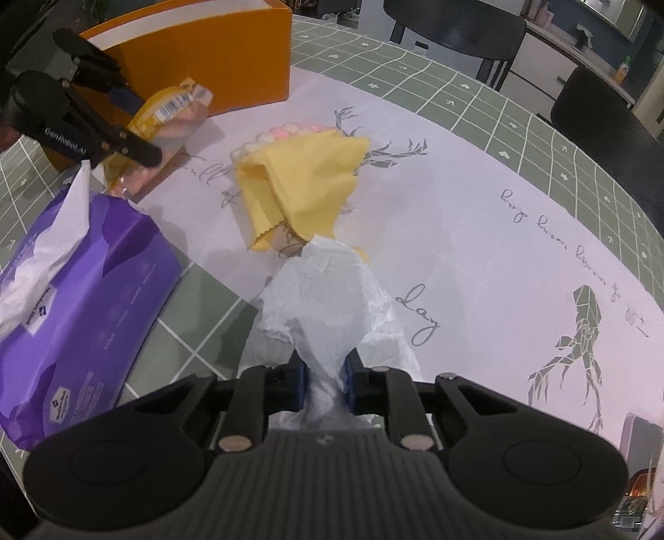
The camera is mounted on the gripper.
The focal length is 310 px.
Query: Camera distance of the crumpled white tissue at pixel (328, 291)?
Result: 5.3 inches
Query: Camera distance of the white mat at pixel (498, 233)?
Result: 9.8 inches
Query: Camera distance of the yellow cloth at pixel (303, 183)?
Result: 7.8 inches
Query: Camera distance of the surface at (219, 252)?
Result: 8.4 inches
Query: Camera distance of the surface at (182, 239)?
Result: 8.5 inches
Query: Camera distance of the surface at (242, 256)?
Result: 8.4 inches
